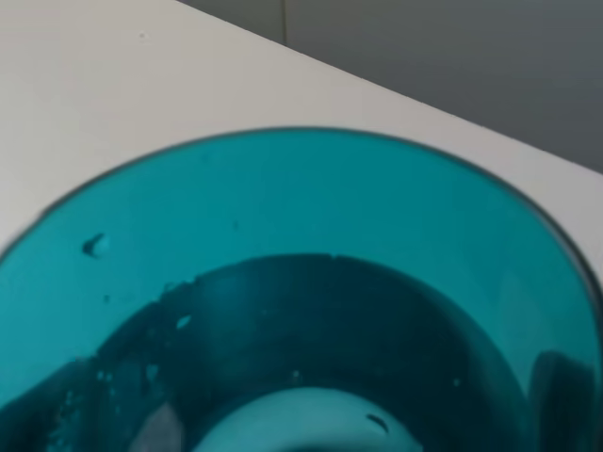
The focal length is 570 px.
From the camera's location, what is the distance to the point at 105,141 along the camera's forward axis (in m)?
0.284

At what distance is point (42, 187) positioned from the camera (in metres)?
0.261

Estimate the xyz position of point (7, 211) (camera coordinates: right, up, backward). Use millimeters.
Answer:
(-128, 7, -249)

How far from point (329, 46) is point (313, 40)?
0.017 metres

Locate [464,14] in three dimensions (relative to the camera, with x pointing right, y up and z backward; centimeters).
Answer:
(10.6, 14.0, -38.2)

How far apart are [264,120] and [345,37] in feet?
0.646

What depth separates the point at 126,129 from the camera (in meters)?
0.290

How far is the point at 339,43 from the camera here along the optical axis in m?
0.464

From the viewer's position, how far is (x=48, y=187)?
261 millimetres

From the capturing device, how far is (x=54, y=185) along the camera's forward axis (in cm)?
26.3

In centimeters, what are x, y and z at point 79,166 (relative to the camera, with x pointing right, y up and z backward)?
(-10.5, 2.9, -27.2)

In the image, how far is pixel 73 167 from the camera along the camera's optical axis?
0.889ft

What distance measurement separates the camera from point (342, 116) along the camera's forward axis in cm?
29.2

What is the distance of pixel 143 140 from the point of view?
0.931 ft
